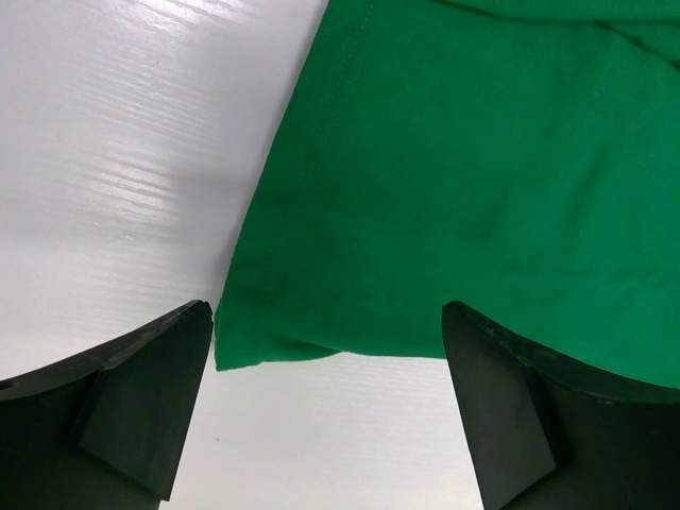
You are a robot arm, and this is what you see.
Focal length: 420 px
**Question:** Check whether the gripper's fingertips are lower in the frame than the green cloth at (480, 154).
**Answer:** yes

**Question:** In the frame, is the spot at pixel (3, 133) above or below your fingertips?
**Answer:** above

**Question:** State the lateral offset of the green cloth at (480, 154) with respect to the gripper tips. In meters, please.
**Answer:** right: 0.064 m

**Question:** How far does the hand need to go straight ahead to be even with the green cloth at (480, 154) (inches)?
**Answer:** about 2.5 in

